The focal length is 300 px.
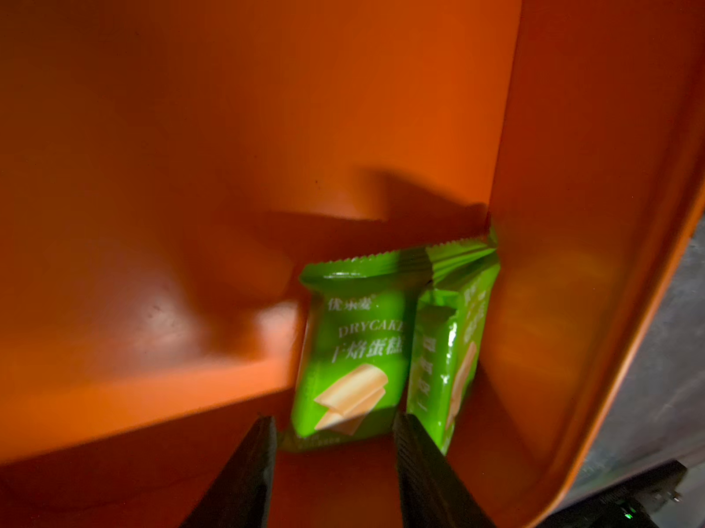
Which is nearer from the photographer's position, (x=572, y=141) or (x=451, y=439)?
(x=572, y=141)

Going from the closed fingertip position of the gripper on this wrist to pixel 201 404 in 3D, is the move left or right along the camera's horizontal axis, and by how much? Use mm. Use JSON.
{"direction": "left", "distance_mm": 52}

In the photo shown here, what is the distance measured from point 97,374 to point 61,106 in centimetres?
7.4

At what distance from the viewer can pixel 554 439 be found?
0.343 feet

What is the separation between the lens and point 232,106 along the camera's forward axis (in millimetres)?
77

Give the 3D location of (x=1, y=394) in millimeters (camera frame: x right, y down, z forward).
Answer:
(-106, 37, 84)

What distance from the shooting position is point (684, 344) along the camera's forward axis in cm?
23.6

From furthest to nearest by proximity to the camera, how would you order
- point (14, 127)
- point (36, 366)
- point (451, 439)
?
1. point (451, 439)
2. point (36, 366)
3. point (14, 127)

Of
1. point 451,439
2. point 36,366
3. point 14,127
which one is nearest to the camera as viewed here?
point 14,127

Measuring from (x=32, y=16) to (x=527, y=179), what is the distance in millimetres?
135

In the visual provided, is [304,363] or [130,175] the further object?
[304,363]

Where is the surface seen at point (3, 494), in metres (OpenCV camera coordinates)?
(-0.119, 0.073, 0.094)

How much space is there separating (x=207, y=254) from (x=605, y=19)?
120 millimetres

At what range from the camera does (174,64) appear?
70 mm

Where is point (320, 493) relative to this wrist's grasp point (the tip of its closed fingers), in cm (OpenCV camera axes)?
(-0.7, 3.2, 1.8)

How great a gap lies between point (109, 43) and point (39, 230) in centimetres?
4.8

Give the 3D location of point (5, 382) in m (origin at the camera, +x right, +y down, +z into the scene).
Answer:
(-0.104, 0.033, 0.083)

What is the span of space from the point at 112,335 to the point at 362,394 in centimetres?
8.5

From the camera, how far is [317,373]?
0.335ft

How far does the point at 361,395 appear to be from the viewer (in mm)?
111

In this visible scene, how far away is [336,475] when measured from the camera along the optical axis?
0.390ft

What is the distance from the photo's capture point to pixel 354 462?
0.123 metres

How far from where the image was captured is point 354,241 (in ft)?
0.346

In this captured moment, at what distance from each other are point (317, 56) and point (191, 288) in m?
0.074

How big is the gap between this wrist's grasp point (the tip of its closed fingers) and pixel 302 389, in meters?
0.018

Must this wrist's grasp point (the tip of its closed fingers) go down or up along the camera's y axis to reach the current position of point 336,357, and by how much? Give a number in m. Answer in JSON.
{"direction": "up", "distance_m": 0.020}

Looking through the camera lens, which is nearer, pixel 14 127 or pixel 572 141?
pixel 14 127
